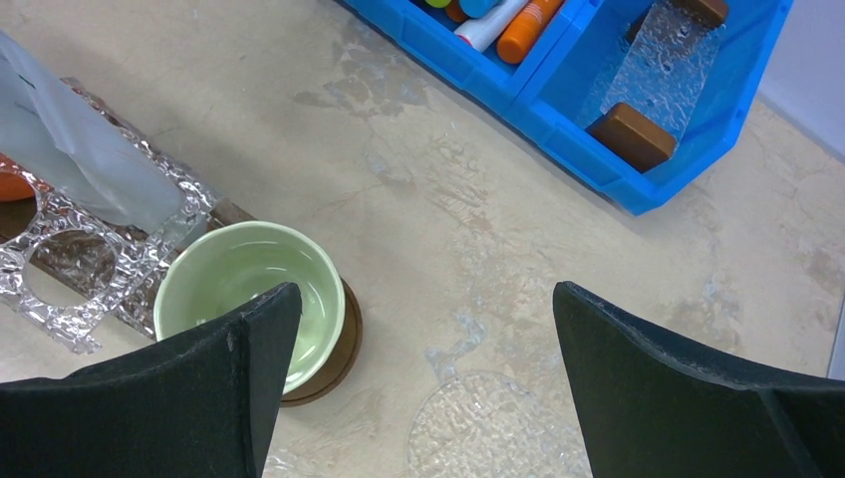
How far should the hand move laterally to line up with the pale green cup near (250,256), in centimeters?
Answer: Left by 9.7 centimeters.
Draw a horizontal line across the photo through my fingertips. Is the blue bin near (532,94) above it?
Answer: Yes.
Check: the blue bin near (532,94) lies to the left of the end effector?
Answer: No.
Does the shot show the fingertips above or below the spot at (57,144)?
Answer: Below.
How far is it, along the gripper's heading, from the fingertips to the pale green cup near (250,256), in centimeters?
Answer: About 6.1 centimeters.
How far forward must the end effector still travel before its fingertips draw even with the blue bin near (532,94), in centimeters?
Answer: About 22.7 centimeters.
